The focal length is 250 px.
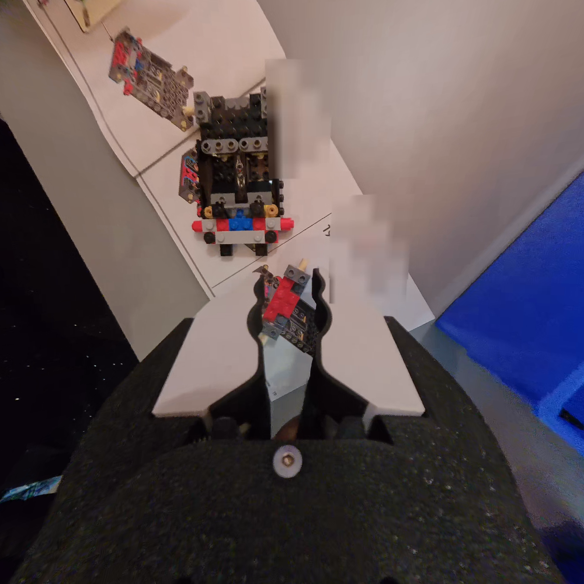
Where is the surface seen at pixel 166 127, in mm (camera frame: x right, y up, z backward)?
(-84, 110, -164)

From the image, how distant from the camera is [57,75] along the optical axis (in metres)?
0.174

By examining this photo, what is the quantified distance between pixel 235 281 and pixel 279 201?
6.2cm

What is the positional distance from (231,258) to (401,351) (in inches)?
5.06

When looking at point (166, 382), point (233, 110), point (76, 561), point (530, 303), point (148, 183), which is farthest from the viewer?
point (148, 183)

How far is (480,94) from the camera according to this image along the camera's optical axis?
0.147m

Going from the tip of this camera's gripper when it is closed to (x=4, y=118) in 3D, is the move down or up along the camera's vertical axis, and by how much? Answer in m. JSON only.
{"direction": "up", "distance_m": 0.119}

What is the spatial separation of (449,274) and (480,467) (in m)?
0.133

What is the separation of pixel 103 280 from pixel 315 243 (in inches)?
6.46

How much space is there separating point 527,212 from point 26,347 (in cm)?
37.5

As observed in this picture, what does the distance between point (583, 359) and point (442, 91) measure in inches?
6.43

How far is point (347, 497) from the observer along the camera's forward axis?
4.5 centimetres

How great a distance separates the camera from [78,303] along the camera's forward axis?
0.651ft

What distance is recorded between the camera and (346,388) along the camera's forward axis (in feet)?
0.221

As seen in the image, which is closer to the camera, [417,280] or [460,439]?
[460,439]

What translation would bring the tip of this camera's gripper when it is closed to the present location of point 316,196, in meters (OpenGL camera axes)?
(0.017, 0.053, -0.018)

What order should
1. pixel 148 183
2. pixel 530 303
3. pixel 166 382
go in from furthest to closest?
1. pixel 148 183
2. pixel 530 303
3. pixel 166 382

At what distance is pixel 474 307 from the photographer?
134 millimetres

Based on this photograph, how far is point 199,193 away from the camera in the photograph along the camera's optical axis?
0.169 m

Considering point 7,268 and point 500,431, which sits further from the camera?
point 7,268

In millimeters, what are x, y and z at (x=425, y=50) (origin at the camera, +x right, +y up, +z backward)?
(80, 145, -147)

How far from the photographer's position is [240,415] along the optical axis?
0.237 feet

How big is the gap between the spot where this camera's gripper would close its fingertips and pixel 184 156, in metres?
0.112

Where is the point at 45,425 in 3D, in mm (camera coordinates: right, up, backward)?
(-230, -125, -228)

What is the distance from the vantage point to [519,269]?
124 millimetres

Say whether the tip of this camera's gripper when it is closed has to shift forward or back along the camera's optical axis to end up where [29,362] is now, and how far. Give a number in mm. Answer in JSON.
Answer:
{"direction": "forward", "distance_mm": 58}
